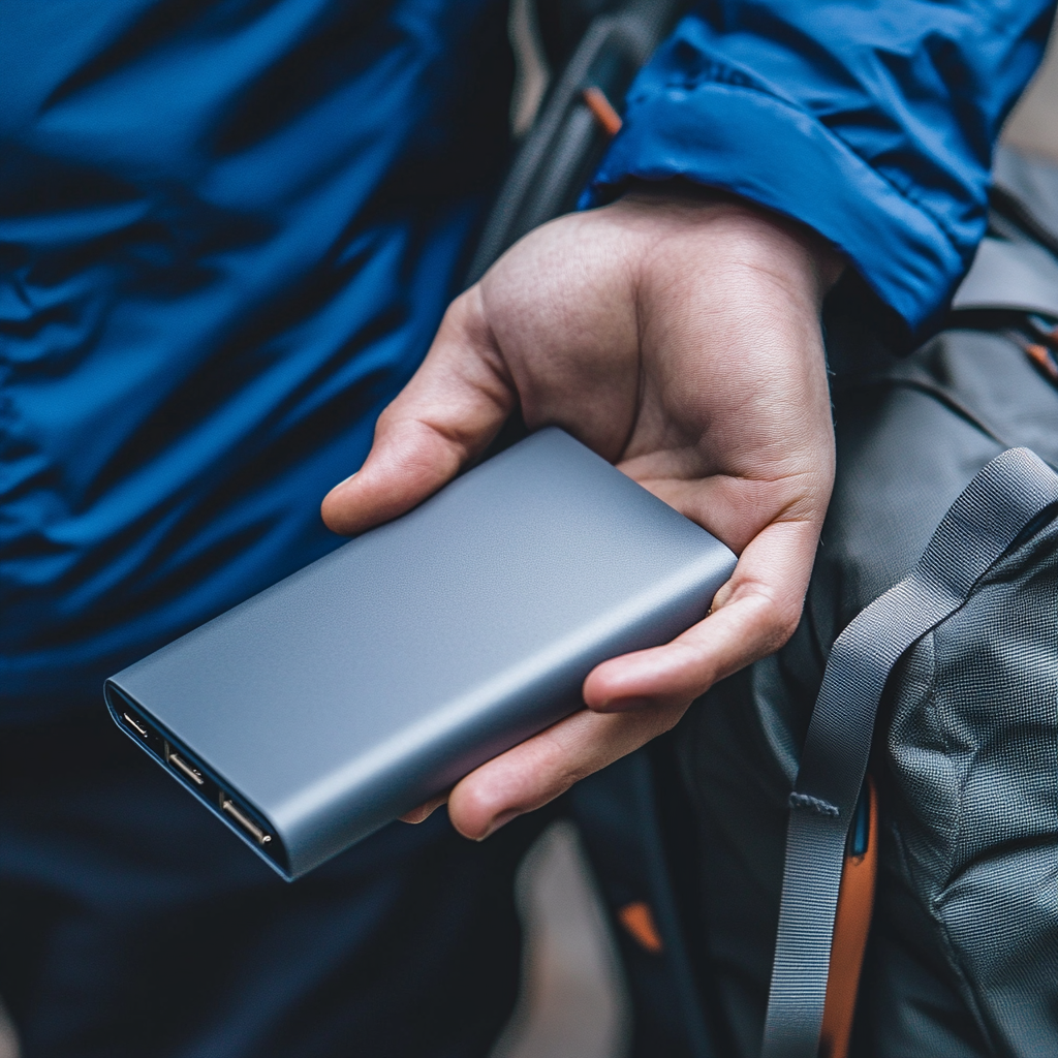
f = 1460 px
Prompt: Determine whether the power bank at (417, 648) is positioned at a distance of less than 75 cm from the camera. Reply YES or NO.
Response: YES

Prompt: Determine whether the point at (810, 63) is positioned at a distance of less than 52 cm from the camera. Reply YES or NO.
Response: YES

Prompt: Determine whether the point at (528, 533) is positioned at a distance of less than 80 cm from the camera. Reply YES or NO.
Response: YES

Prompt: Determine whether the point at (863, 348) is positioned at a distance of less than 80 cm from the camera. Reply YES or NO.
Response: YES

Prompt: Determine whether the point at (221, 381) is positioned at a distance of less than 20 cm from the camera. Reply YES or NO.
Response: NO

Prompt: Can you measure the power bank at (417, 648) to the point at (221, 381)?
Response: Roughly 9.6 cm

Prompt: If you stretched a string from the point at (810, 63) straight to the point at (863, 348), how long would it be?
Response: Roughly 7.7 cm

